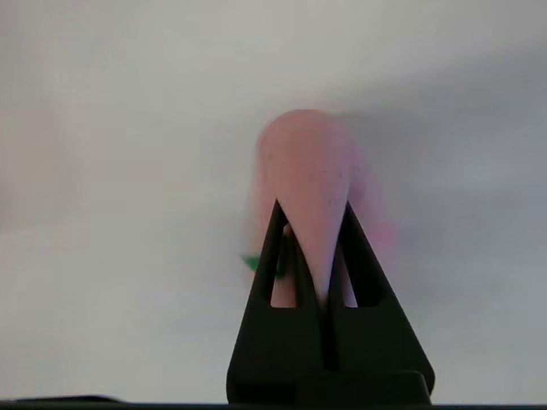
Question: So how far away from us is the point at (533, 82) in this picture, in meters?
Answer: 0.17 meters.

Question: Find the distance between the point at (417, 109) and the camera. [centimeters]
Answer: Its depth is about 18 centimeters.

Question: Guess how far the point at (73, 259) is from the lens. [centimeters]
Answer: Close to 24 centimeters.

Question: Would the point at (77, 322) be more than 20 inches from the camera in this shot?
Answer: no

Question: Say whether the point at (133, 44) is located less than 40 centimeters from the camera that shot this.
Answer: yes

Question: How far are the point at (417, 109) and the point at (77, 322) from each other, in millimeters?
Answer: It's about 258 millimeters.

